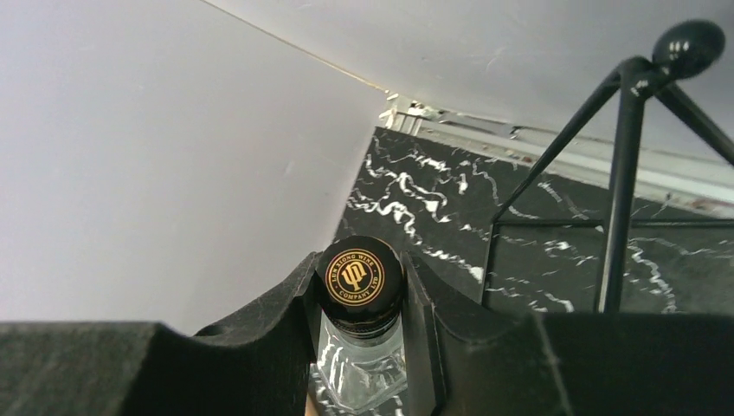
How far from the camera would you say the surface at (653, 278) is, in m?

~0.240 metres.

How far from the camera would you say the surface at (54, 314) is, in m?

~0.484 metres.

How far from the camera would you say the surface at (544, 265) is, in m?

~0.304 metres.

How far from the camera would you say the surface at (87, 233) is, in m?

~0.471 metres.

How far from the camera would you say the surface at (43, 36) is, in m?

~0.389 metres.

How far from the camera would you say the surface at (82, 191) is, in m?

~0.454 metres.

